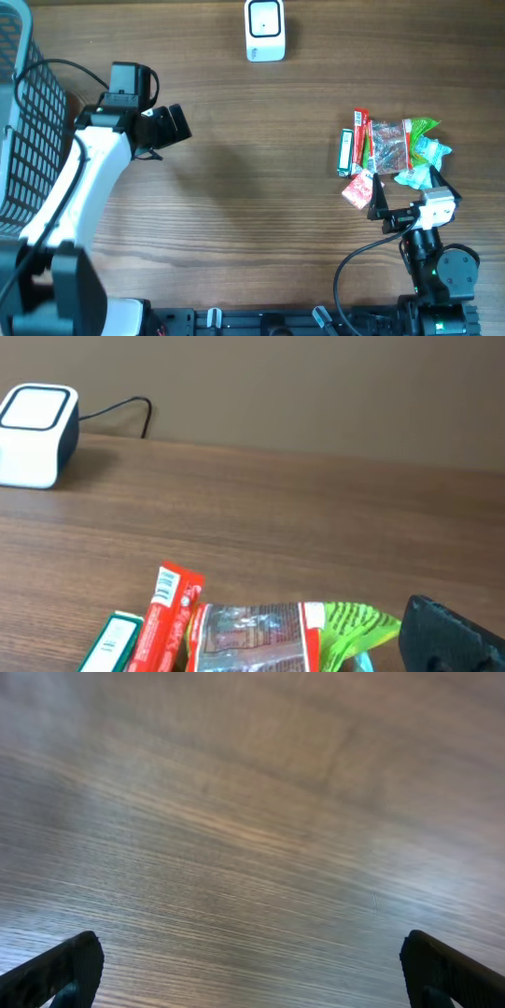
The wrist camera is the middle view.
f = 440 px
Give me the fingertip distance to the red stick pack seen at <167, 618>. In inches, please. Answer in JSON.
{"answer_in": 7}
